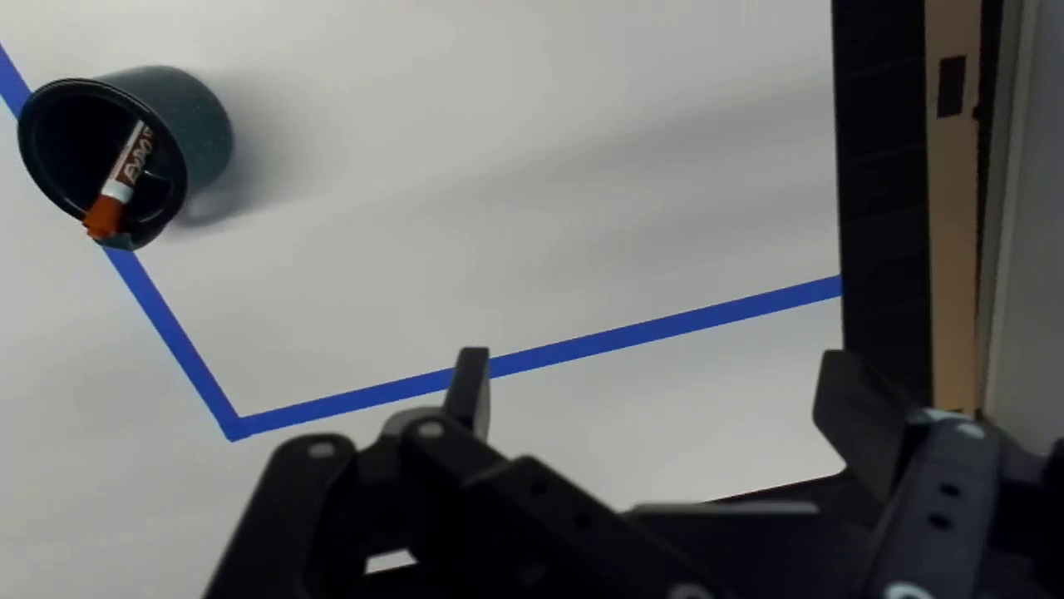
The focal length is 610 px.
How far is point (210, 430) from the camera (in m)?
0.63
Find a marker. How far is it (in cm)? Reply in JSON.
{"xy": [132, 162], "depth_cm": 42.0}
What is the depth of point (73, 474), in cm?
65.1
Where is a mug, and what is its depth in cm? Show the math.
Location: (190, 116)
Edges: (53, 203), (190, 75)
Apparent size = sqrt((190 - 53)^2 + (203 - 75)^2) = 187 px
True size: about 12.9 cm
Distance = focal length * true size / apparent size = 610 * 12.9 / 187 = 42.1 cm
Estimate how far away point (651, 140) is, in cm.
49.5
